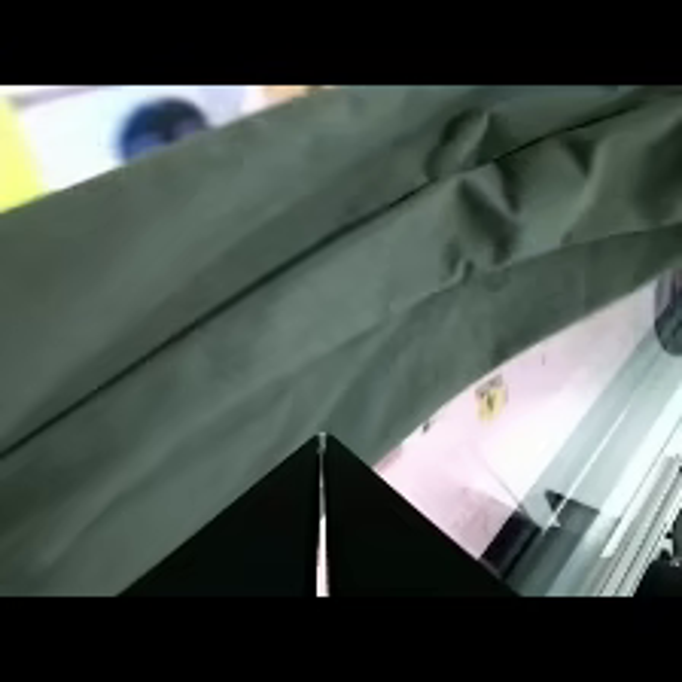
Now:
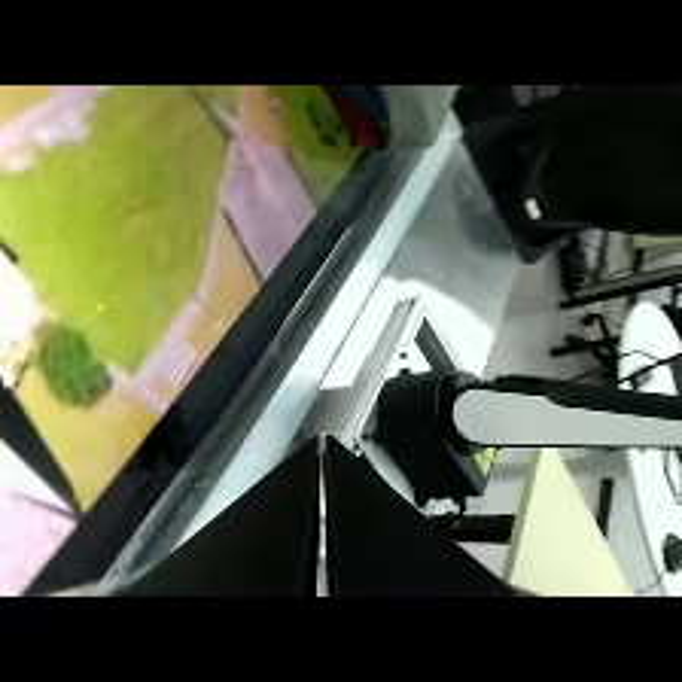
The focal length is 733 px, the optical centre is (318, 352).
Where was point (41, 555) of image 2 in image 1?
out of view
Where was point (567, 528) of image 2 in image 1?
out of view
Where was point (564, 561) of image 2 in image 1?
out of view
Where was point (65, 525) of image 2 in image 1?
out of view
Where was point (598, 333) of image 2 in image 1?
out of view
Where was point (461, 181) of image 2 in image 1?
out of view
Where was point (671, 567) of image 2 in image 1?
out of view
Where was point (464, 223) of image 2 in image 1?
out of view
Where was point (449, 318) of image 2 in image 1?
out of view
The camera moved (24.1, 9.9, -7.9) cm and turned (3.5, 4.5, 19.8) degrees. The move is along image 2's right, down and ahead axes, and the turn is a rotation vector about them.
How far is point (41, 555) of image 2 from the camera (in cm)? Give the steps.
In image 1: out of view, so can't triangulate
Depth by eye: about 47.6 cm
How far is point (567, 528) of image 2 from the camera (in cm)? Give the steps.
In image 1: out of view, so can't triangulate
Depth by eye: about 104.2 cm
